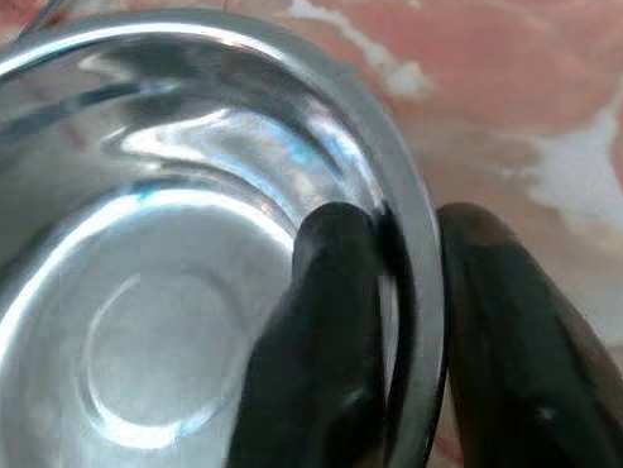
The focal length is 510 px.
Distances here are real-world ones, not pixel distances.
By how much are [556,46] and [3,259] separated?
178 millimetres

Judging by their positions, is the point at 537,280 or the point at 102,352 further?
the point at 102,352

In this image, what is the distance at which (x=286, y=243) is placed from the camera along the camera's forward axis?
13.2cm

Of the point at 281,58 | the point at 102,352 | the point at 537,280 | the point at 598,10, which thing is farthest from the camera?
the point at 598,10

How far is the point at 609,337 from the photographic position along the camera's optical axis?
0.388 feet

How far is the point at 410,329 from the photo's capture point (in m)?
0.077

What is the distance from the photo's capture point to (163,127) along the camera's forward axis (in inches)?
5.47

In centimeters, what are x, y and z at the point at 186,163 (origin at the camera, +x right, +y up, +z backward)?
(-3.5, 2.0, -14.3)

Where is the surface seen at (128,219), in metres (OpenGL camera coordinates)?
(-0.052, 0.004, -0.146)

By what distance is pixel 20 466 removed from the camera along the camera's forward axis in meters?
0.128

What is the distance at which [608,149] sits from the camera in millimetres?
139

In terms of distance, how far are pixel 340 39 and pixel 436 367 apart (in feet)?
0.446

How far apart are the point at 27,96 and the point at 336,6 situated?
4.29 inches

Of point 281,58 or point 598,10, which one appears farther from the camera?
point 598,10

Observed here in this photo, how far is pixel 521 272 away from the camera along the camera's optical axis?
68 millimetres

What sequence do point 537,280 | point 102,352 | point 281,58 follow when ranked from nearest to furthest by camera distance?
point 537,280, point 281,58, point 102,352

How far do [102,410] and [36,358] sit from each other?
0.026 meters

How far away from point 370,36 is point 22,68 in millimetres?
108

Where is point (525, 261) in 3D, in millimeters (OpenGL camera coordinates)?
(30, -4, -71)

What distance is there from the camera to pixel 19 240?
145mm

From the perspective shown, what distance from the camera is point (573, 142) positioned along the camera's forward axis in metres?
0.142

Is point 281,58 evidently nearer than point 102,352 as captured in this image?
Yes
